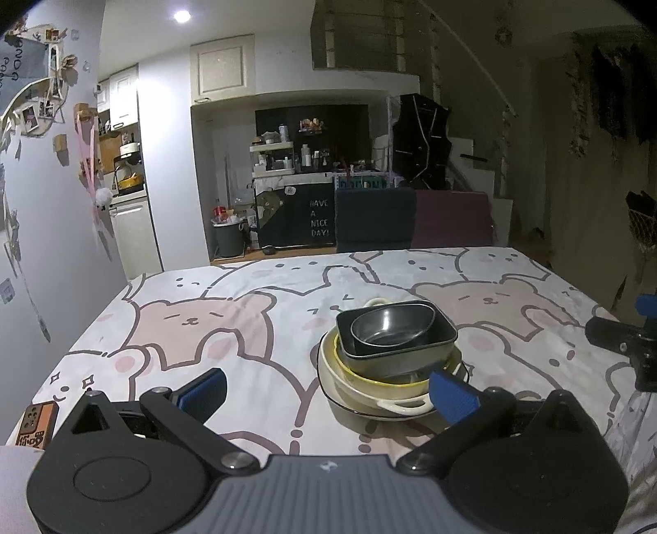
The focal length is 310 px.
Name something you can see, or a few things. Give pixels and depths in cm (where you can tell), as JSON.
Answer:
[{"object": "round dark metal bowl", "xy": [390, 327], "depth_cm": 40.7}, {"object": "white plate", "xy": [349, 406], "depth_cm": 32.7}, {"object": "dark rectangular dish", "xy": [405, 353], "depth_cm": 32.1}, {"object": "small orange-and-black card", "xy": [35, 423]}, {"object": "bear-print tablecloth", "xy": [230, 321], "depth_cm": 57.7}, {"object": "maroon chair", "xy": [452, 220], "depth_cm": 215.1}]

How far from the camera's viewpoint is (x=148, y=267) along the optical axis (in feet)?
7.689

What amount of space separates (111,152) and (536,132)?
4283 millimetres

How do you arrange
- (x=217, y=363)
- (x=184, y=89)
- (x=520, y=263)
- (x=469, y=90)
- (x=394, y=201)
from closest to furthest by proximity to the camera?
(x=217, y=363) → (x=520, y=263) → (x=394, y=201) → (x=184, y=89) → (x=469, y=90)

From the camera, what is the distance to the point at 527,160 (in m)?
2.455

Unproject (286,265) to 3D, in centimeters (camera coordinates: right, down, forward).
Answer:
(-11.1, -9.3, 81.5)

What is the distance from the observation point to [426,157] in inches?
81.19

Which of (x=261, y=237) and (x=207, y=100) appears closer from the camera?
(x=207, y=100)

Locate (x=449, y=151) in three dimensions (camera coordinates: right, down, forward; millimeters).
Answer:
(946, -1159, 2062)

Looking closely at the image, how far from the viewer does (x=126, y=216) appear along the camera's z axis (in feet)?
6.884

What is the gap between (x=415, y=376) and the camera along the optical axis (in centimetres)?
33.3

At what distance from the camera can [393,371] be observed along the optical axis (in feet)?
1.076

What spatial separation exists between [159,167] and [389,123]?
177.6 centimetres

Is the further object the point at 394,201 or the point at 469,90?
the point at 469,90

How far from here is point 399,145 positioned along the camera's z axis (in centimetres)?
203.7

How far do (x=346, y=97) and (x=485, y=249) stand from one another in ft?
6.124

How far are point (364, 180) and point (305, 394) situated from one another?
2.112m

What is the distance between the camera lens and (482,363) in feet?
1.417
